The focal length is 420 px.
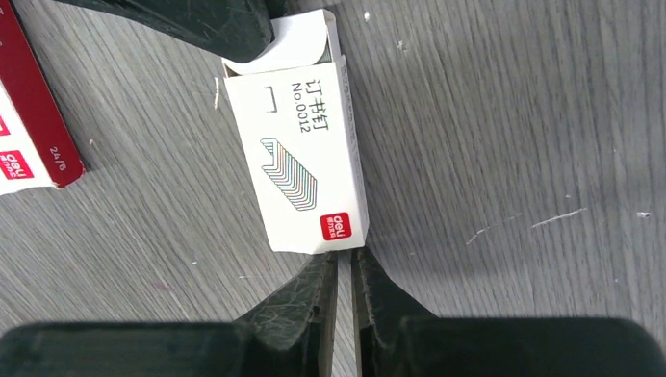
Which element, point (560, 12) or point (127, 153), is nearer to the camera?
point (560, 12)

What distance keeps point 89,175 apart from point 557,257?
0.166 m

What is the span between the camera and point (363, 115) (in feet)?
0.410

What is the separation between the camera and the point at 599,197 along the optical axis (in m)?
0.124

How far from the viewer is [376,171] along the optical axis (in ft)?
0.435

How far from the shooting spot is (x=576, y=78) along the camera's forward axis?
0.110m

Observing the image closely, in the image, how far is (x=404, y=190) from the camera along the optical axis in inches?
5.28

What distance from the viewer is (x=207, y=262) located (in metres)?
0.163

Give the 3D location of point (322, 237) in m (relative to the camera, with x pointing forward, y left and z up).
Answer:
(0.125, 0.003, -0.015)

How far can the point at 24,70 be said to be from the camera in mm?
130

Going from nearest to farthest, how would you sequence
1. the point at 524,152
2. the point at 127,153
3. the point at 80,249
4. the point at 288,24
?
the point at 288,24
the point at 524,152
the point at 127,153
the point at 80,249

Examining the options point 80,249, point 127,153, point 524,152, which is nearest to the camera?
point 524,152

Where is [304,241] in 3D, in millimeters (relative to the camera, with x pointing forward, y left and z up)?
(126, 8, -16)

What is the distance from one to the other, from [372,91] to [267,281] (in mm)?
85

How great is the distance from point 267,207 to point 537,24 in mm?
88

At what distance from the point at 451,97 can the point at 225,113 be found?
6.9 centimetres

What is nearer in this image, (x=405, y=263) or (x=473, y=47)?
(x=473, y=47)

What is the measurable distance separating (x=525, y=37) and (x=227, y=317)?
0.495 ft

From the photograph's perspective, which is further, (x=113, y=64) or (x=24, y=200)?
(x=24, y=200)

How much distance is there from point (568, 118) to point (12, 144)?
166mm

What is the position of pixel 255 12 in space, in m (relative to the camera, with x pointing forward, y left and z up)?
(0.093, 0.017, 0.039)

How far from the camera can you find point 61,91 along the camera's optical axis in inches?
5.47

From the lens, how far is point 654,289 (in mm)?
135
